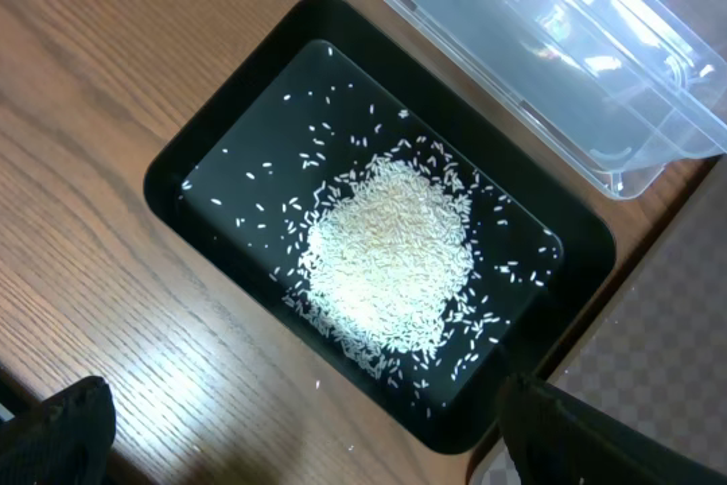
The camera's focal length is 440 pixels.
Vertically, in the gripper's view, how far is the black tray near (325,54) from the jaws' center line?
Up 0.056 metres

What is the depth value of the black tray near (325,54)?
0.324 metres

Find the left/right offset of the black tray near (325,54) relative to the tips of the gripper.
Right 0.016 metres

